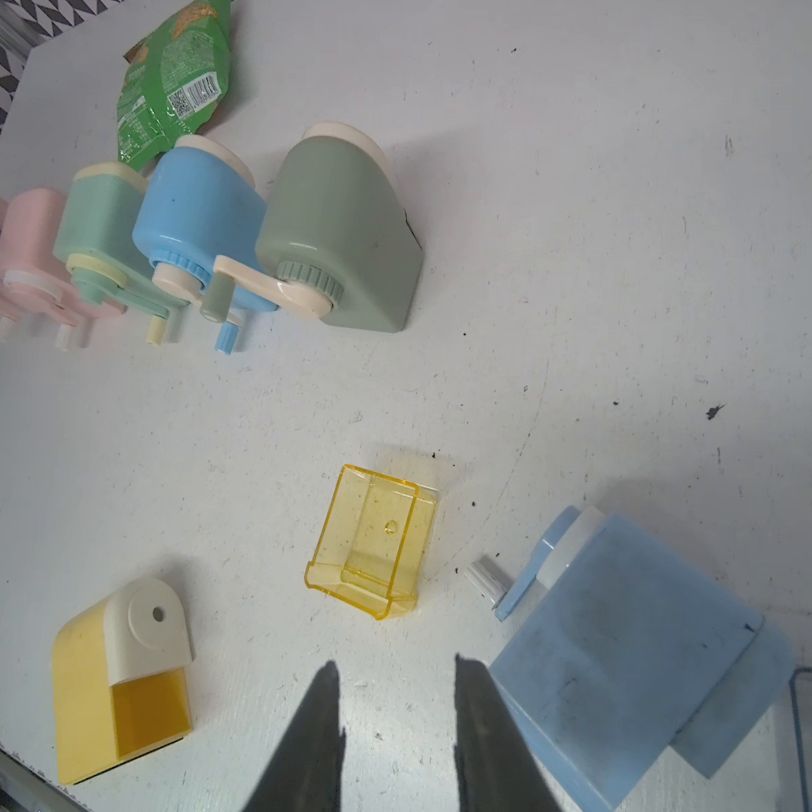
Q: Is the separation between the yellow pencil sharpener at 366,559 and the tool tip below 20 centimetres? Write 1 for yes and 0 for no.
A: 1
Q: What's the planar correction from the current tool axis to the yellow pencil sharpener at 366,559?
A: left: 0.1 centimetres / down: 7.6 centimetres
